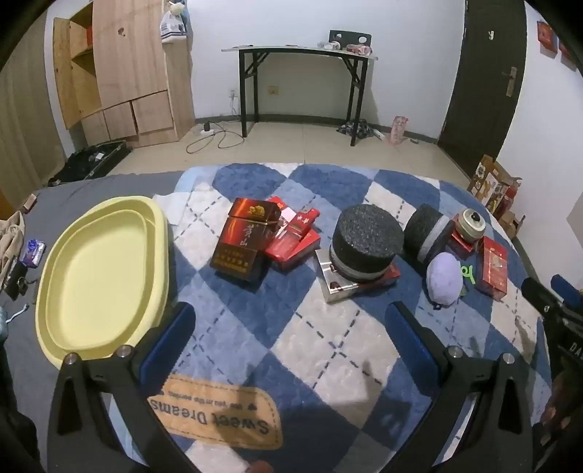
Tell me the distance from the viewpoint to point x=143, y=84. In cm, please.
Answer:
109.9 centimetres
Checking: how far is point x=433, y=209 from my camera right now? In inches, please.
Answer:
8.8 inches
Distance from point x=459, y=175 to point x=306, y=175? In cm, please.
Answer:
191.7 centimetres
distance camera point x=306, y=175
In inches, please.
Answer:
13.8 inches
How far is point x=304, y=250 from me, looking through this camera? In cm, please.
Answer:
24.4 centimetres
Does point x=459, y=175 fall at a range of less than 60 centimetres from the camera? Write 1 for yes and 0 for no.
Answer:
0
